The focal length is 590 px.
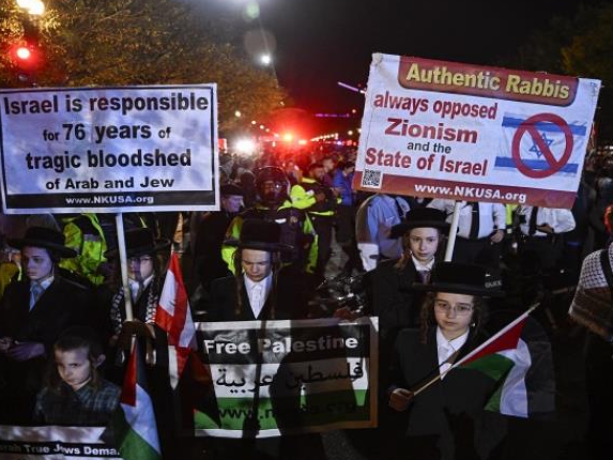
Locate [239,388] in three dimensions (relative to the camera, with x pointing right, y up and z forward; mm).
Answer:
(-434, -1021, 3812)

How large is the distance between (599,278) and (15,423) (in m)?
4.16

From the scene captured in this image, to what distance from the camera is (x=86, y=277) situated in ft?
20.3

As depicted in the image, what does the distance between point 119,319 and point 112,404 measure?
123 cm

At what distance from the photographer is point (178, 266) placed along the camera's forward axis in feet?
12.2

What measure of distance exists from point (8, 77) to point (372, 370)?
1465 centimetres

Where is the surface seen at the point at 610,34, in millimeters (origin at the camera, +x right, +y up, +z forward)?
(25759, 16569, 50232)

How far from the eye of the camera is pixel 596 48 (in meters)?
52.6

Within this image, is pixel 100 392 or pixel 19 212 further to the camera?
pixel 19 212

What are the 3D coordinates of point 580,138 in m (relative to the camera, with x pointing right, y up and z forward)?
(1.97, 0.66, 4.26)

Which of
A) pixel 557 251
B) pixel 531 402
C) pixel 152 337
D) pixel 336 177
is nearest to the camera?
pixel 531 402

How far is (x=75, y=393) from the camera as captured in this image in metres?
3.47

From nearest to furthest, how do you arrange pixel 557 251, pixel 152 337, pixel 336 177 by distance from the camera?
pixel 152 337 → pixel 557 251 → pixel 336 177

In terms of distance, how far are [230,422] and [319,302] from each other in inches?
117

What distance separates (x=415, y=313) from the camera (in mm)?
4542

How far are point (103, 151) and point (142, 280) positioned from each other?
50.5 inches

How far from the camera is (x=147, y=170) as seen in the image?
4.09 meters

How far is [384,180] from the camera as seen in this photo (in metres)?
4.37

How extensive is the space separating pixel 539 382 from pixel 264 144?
56395 mm

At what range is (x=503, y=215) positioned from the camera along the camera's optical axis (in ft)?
24.4

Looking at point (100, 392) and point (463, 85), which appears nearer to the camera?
point (100, 392)

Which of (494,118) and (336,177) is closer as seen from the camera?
(494,118)

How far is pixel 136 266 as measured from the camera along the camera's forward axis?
16.0ft
